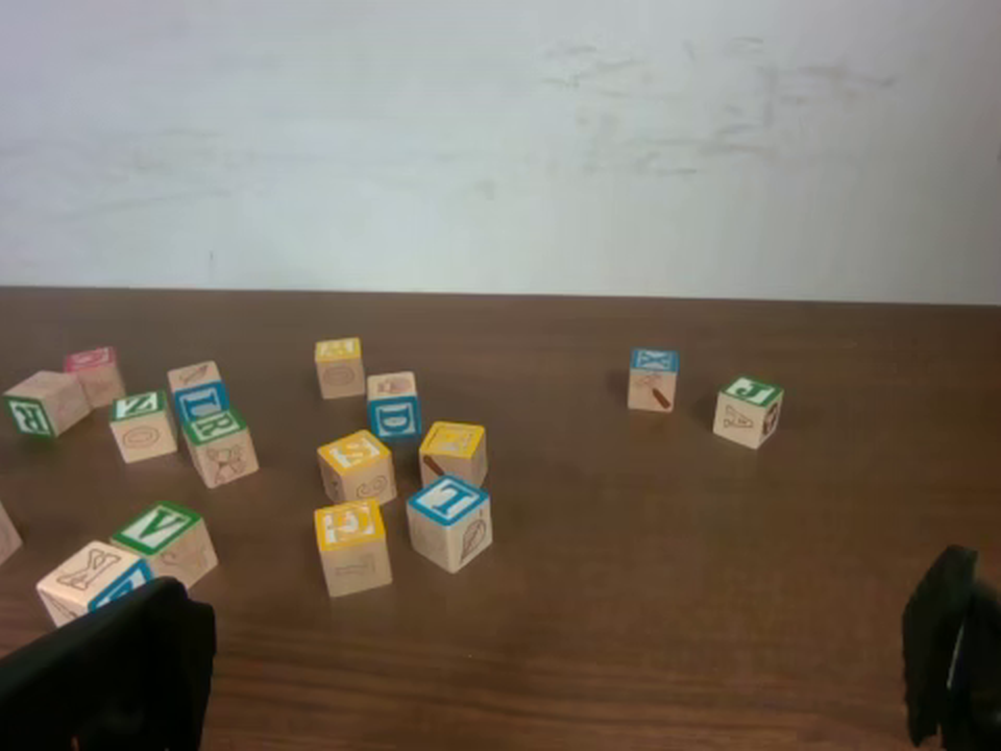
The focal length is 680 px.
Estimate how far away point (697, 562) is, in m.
0.336
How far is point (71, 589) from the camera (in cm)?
28.6
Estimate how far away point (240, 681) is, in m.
0.281
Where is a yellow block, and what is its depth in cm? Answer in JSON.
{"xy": [351, 524], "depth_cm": 31.8}
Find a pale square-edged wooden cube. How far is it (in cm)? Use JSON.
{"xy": [101, 574], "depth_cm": 29.4}
